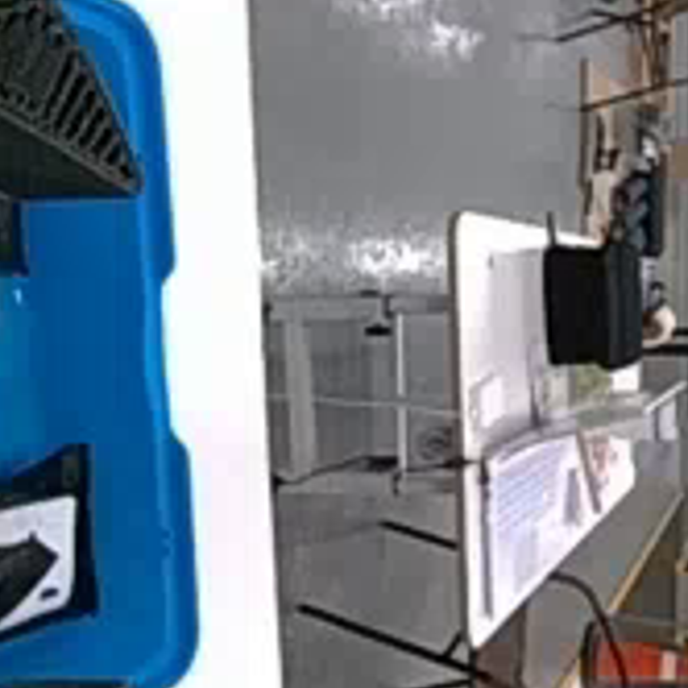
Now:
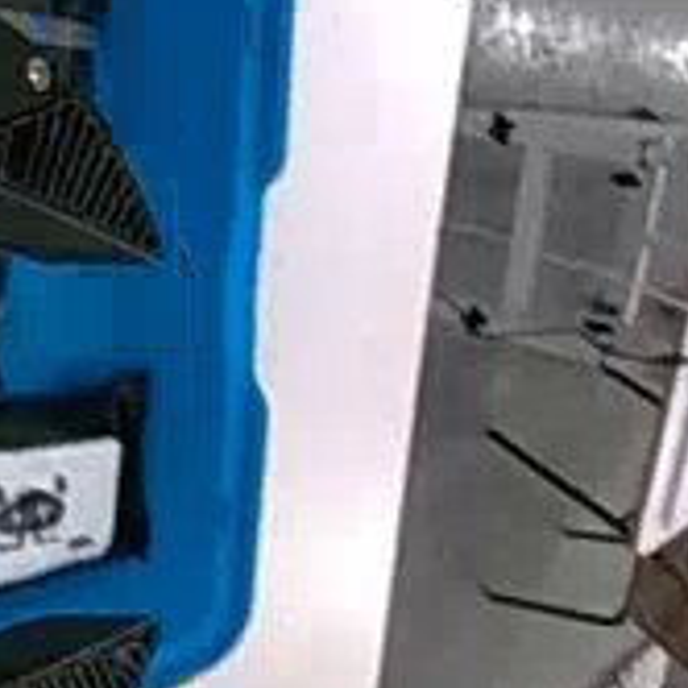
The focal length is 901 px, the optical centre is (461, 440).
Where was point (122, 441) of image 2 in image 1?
[76, 497]
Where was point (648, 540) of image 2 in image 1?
[479, 635]
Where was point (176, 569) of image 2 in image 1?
[124, 618]
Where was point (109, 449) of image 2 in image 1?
[66, 505]
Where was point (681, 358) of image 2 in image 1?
[464, 460]
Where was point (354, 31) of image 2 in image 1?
[179, 193]
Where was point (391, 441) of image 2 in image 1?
[258, 525]
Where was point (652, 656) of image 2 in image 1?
out of view
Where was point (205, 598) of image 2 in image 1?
[158, 628]
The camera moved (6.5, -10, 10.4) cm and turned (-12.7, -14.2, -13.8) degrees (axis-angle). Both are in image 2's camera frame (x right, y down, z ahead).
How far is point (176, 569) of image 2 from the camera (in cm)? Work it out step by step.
Same point in image 1: (124, 618)
Lens distortion: small
Corrected for the turn = (124, 618) rotated by (12.7, 14.2, 13.8) degrees = (356, 359)
Disparity in y = 359 - 569 = -210 px
Pixels from centre = 359 - 440 = -81 px
Depth = (focal length * move down - pixels from centre * move ahead) / disparity = (901 * (-10) - (-81) * 10.4) / (-210) = (-9010 - (-842.4)) / (-210) = -8167.6 / (-210) = 38.9 cm
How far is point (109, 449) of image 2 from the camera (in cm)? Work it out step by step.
Same point in image 1: (66, 505)
Lens distortion: small
Corrected for the turn = (66, 505) rotated by (12.7, 14.2, 13.8) degrees = (324, 242)
Disparity in x = 324 - 109 = 215 px
Pixels from centre = 324 - 461 = -137 px
Depth = (focal length * move right - pixels from centre * move ahead) / disparity = (901 * 6.5 - (-137) * 10.4) / 215 = (5856.5 - (-1424.8)) / 215 = 7281.3 / 215 = 33.9 cm
